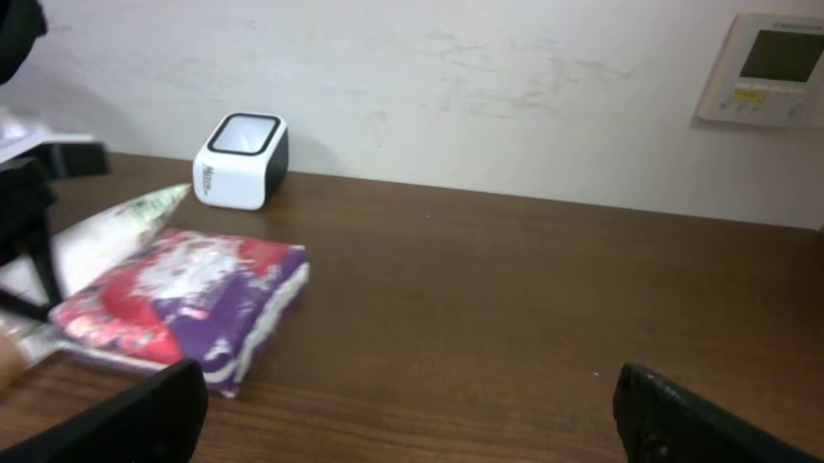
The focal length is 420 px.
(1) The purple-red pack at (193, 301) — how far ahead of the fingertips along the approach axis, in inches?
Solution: about 6.2 inches
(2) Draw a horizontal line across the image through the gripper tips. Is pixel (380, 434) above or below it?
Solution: below
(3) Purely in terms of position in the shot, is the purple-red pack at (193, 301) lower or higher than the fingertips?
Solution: higher
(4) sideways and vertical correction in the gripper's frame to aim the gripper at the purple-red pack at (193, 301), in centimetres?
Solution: 14.3 centimetres to the left, 8.6 centimetres down
